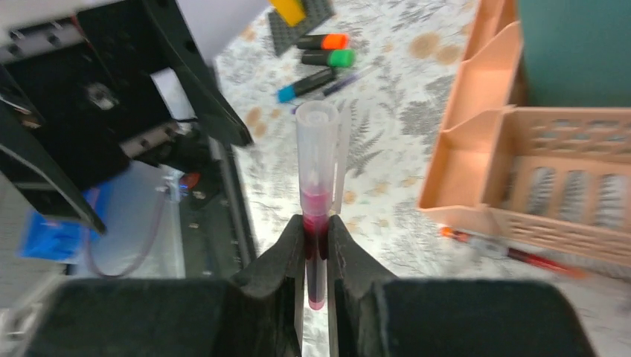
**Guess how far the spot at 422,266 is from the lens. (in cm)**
About 32.3 cm from the camera.

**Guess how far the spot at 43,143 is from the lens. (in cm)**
About 19.3 cm from the camera.

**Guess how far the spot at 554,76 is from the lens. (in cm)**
About 24.7 cm from the camera.

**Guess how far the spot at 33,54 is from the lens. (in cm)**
About 18.6 cm from the camera.

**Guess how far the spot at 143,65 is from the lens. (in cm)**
About 22.0 cm from the camera.

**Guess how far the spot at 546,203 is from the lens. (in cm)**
About 28.1 cm from the camera.

